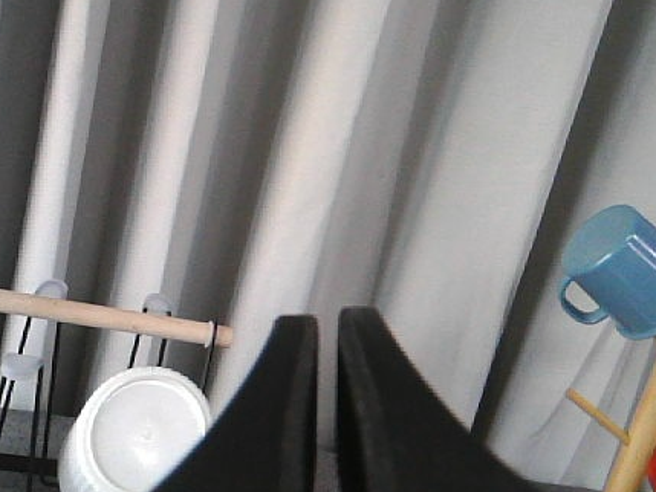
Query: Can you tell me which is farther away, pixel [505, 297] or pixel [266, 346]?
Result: pixel [505, 297]
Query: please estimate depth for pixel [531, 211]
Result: 0.619 m
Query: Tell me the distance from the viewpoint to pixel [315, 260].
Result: 0.609 m
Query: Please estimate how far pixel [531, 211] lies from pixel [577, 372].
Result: 0.170 m
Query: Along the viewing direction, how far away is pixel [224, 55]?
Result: 0.546 m
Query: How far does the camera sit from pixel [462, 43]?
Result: 0.584 m
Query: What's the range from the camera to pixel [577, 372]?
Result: 0.693 m
